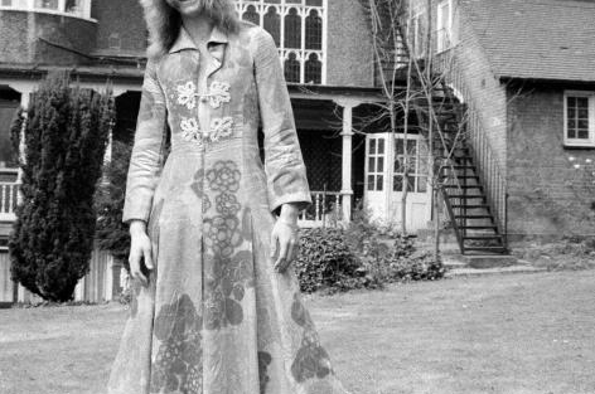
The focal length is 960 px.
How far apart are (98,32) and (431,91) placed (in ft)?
26.0

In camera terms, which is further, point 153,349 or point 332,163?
point 332,163

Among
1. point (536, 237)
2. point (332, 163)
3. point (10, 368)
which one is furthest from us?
point (332, 163)

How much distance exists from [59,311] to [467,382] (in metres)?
7.21

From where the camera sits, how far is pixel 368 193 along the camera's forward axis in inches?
859

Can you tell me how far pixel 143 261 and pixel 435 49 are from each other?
19614 mm

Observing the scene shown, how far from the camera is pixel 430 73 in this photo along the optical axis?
19668 millimetres

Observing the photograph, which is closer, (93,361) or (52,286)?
(93,361)

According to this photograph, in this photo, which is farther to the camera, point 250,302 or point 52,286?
point 52,286

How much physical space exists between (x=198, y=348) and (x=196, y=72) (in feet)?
4.09

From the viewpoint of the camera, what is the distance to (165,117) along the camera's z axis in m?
4.52

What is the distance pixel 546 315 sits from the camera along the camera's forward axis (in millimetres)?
10922

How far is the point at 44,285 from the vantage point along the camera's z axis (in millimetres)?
14288

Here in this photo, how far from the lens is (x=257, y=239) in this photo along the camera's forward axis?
4.23 m

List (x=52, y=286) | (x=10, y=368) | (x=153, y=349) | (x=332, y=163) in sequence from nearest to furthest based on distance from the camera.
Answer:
(x=153, y=349)
(x=10, y=368)
(x=52, y=286)
(x=332, y=163)

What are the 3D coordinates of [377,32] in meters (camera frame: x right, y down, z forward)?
(2.01, -4.17, 24.05)

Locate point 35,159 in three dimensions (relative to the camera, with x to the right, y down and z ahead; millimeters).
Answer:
(-3981, -571, 14344)

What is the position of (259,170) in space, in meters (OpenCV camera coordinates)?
(-0.18, -0.12, 4.35)

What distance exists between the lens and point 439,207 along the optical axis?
20.2 meters

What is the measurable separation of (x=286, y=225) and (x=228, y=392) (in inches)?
29.4

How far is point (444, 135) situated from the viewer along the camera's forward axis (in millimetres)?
20349

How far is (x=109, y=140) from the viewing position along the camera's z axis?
14901 millimetres

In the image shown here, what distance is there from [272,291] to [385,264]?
11423mm
